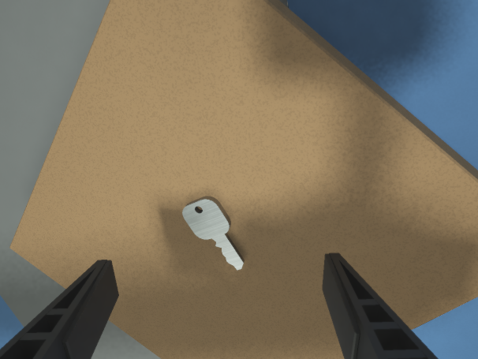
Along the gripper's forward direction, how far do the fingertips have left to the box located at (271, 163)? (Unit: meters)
0.03 m

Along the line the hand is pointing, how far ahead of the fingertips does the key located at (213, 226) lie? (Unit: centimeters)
4 cm

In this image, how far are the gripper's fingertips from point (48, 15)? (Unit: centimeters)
15 cm

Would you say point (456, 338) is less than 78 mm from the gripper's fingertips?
no

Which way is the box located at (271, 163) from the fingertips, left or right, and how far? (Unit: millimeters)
21 mm to the right

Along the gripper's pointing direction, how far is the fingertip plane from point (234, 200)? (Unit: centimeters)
3 cm

